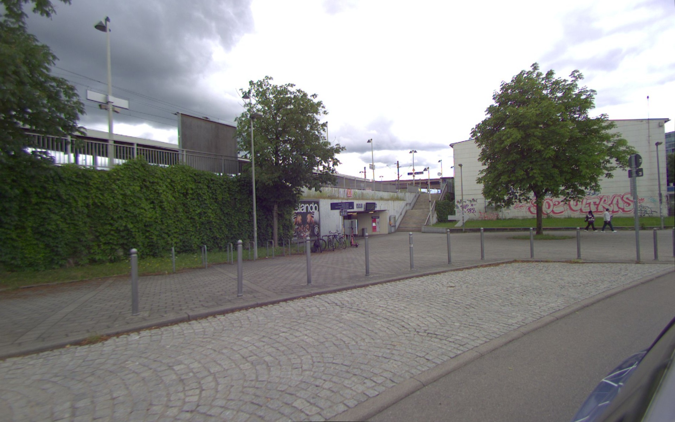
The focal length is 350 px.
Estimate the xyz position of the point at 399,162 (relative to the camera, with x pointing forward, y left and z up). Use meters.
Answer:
(68.54, -13.01, 8.32)

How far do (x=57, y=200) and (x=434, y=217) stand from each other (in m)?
35.1

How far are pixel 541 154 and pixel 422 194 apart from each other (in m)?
27.1

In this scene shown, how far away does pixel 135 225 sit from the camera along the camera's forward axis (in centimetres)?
1341

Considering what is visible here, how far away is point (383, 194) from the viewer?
41111mm

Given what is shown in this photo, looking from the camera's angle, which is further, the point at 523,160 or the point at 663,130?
the point at 663,130

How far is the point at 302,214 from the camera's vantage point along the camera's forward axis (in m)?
24.0

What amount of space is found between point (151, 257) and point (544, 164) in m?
22.4

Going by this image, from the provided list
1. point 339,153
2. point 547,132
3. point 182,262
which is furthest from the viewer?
point 547,132

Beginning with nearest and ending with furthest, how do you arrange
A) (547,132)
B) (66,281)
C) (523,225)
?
(66,281), (547,132), (523,225)

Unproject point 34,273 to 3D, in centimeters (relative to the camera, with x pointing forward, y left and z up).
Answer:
(1042, 892, -191)

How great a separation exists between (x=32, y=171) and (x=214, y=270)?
5.21 m

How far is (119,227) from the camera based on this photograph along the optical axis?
1293 centimetres

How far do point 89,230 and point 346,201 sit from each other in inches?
790

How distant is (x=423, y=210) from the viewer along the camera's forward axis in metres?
42.2

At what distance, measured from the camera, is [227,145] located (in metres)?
19.4

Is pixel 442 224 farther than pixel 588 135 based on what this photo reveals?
Yes

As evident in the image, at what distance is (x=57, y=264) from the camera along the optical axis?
444 inches

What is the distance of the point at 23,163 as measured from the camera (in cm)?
895

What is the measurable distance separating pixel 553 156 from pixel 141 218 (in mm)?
24219

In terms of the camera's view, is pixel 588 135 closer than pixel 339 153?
No

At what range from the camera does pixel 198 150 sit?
17.6 meters

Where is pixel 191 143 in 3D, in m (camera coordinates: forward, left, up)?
(17.33, 7.01, 3.02)
